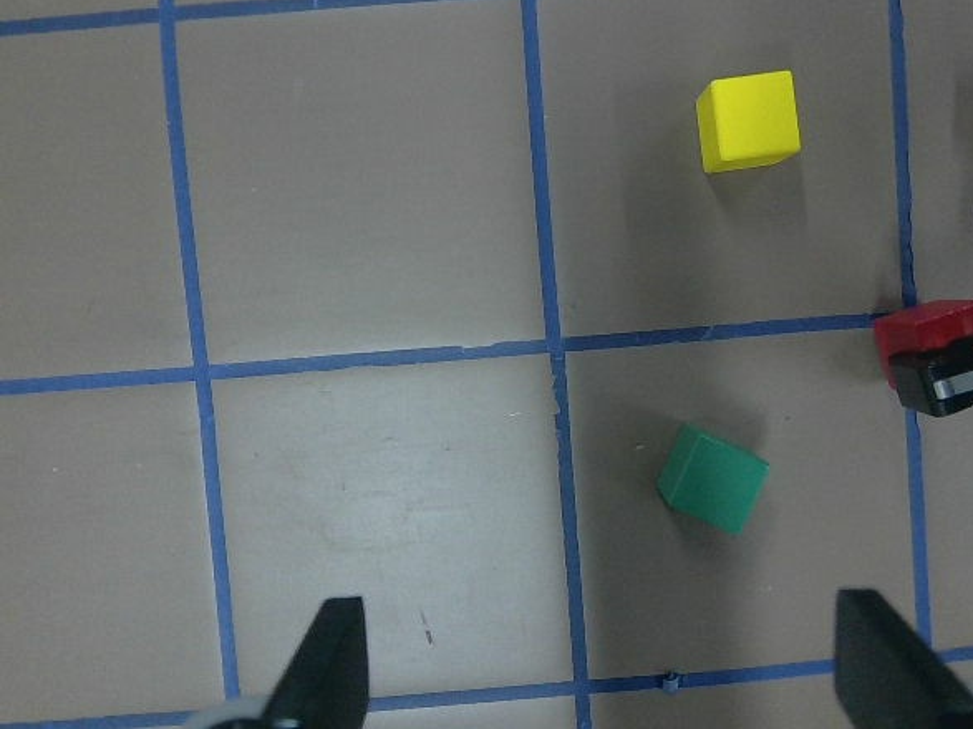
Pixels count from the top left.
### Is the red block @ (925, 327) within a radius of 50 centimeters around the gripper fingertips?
yes

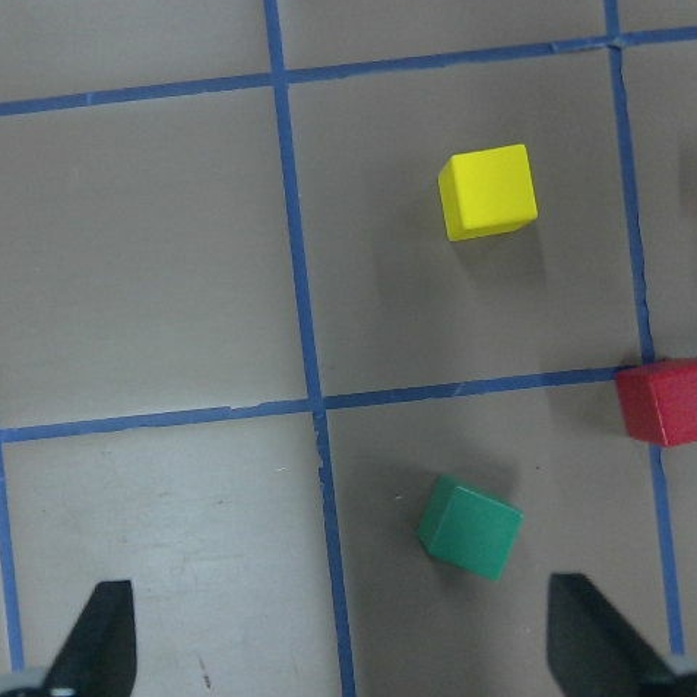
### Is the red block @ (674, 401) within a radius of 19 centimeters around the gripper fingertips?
no

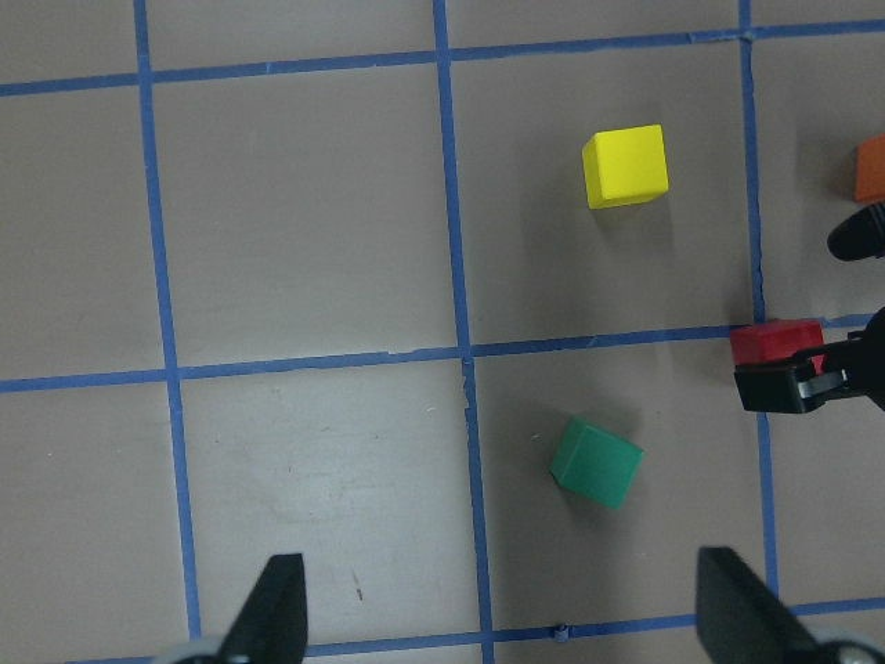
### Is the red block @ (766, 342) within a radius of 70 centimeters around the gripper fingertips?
yes

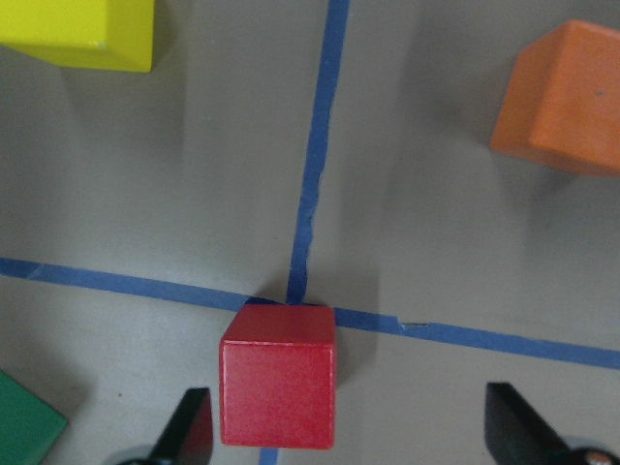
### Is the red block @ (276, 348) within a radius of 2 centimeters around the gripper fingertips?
no

